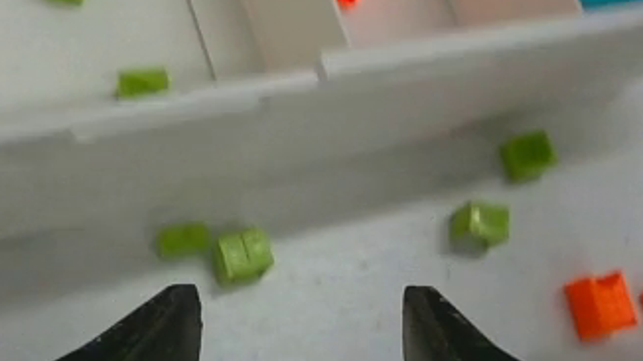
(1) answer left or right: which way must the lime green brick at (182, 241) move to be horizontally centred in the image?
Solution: right
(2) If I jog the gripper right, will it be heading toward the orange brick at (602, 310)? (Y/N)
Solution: Y
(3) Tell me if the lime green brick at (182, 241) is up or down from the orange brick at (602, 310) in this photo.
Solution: up
